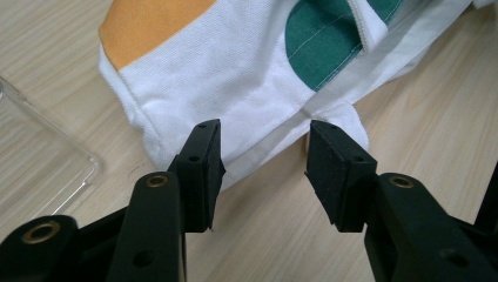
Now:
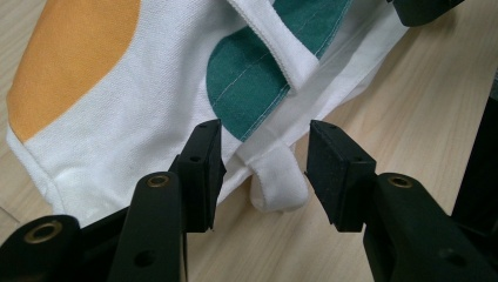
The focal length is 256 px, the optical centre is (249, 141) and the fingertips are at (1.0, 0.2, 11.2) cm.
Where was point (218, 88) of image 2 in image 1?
[295, 43]
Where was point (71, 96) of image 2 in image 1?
[164, 33]
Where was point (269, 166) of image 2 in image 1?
[335, 117]
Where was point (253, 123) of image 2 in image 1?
[326, 77]
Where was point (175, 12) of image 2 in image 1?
out of view
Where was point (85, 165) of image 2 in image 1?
[169, 97]
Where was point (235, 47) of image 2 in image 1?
[311, 9]
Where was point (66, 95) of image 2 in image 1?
[160, 31]
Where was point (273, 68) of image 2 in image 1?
[346, 31]
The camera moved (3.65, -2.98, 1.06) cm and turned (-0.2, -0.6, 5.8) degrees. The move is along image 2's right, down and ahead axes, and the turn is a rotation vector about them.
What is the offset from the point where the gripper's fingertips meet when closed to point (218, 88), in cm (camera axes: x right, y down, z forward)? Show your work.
Match in image 1: (295, 43)
Lens distortion: small
Corrected for the turn = (295, 43) rotated by (0.2, 0.6, -5.8) degrees = (288, 38)
Shift in x = 288 − 218 = 70 px
Pixels from centre = 288 − 249 = 39 px
Depth = (focal length × move right − pixels from centre × move ahead) ÷ shift = (256 × 3.65 − 39 × 1.06) ÷ 70 = (934.4 − 41.34) ÷ 70 = 893.06 ÷ 70 = 12.8 cm
Right of the camera = (x − centre x) × depth ÷ focal length = (218 − 249) × 12.8 ÷ 256 = -1.6 cm
Down from the camera = (y − centre y) × depth ÷ focal length = (88 − 141) × 12.8 ÷ 256 = -2.7 cm
Offset = (right, down, depth) − fingertips = (-1.6, -2.7, 12.8) − (1.0, 0.2, 11.2) = (-2.6, -2.9, 1.6) cm
Between the fingers? no
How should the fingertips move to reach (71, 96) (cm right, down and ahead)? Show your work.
Match in image 1: (164, 33)
Lens distortion: small
Corrected for the turn = (164, 33) rotated by (0.2, 0.6, -5.8) degrees = (156, 41)
Shift in x = 156 − 71 = 85 px
Pixels from centre = 156 − 249 = -93 px
Depth = (focal length × move right − pixels from centre × move ahead) ÷ shift = (256 × 3.65 − (-93) × 1.06) ÷ 85 = (934.4 − (-98.58)) ÷ 85 = 1032.98 ÷ 85 = 12.2 cm
Right of the camera = (x − centre x) × depth ÷ focal length = (71 − 249) × 12.2 ÷ 256 = -8.5 cm
Down from the camera = (y − centre y) × depth ÷ focal length = (96 − 141) × 12.2 ÷ 256 = -2.1 cm
Offset = (right, down, depth) − fingertips = (-8.5, -2.1, 12.2) − (1.0, 0.2, 11.2) = (-9.5, -2.3, 1.0) cm
Between the fingers? no
